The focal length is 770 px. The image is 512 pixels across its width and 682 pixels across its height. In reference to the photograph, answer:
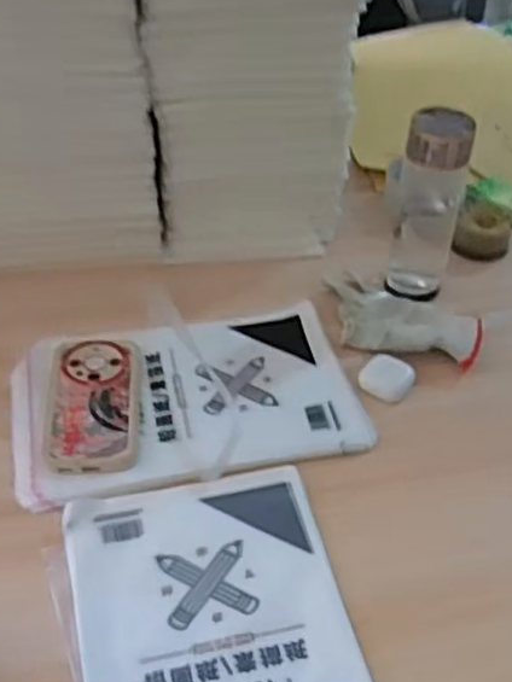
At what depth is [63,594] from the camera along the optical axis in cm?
59.0

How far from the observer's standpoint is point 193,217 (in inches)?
35.57

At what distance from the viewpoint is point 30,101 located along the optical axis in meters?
0.776

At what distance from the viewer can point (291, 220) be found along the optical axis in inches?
36.28

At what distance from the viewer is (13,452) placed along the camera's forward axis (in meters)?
0.703

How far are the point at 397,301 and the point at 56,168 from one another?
374mm

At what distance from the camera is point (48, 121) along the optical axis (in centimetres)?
79.4

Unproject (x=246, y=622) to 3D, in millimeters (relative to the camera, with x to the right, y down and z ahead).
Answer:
(-7, 220, 566)

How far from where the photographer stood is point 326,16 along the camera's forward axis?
2.441ft

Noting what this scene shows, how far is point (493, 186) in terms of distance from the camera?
96.5 centimetres

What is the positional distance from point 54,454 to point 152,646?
0.682 ft

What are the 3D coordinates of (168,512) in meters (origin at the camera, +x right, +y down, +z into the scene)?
(-0.075, 0.150, 0.645)

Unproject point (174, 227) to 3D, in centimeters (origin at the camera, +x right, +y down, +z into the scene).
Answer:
(-8.9, -11.6, 91.0)

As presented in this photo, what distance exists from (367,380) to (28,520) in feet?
1.145

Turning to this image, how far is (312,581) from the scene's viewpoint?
59.1cm

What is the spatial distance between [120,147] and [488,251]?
1.374 feet

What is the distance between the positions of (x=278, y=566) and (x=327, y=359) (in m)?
0.251
